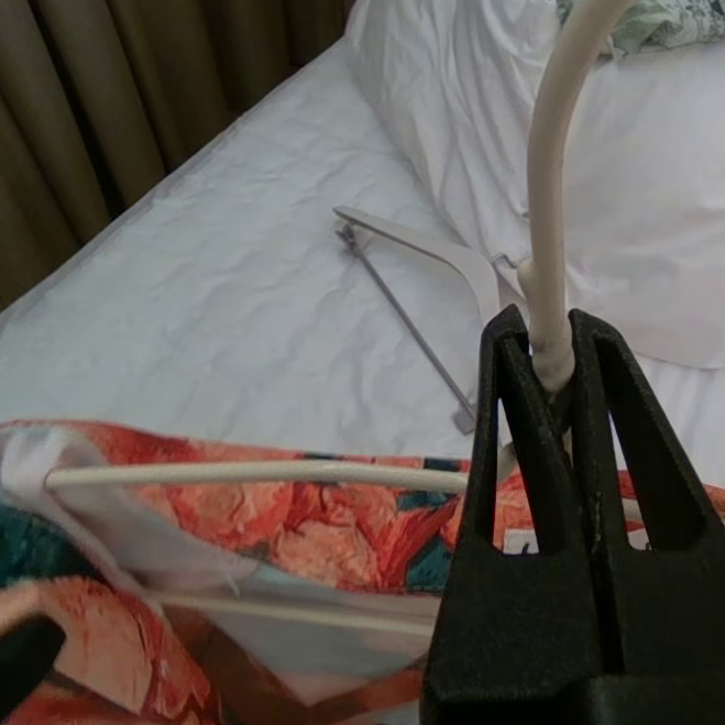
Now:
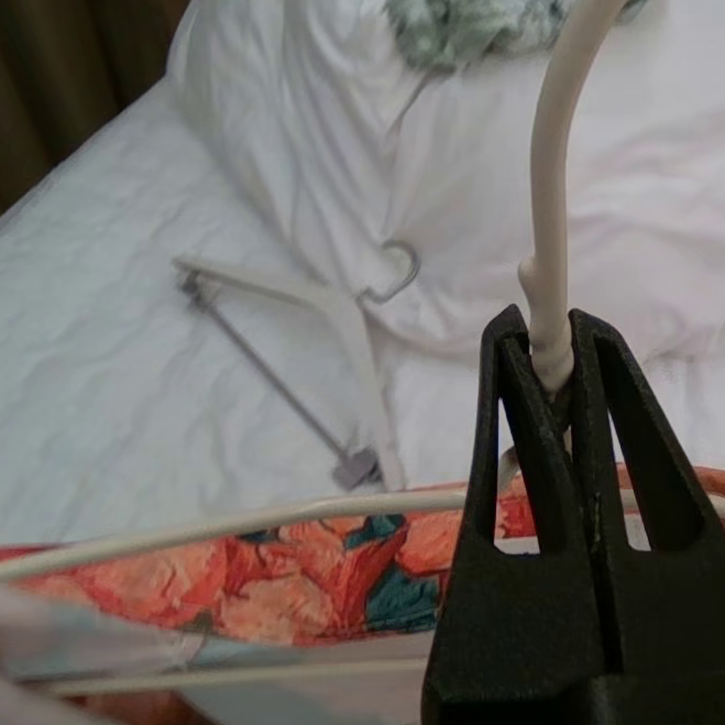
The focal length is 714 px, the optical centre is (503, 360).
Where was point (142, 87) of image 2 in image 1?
[317, 48]
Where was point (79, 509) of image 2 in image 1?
[239, 416]
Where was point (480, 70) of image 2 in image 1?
[636, 60]
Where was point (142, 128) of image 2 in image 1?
[318, 86]
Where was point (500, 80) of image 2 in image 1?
[654, 70]
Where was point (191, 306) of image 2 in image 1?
[346, 251]
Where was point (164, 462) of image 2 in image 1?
[311, 386]
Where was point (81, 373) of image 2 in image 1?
[250, 300]
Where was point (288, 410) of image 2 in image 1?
[420, 356]
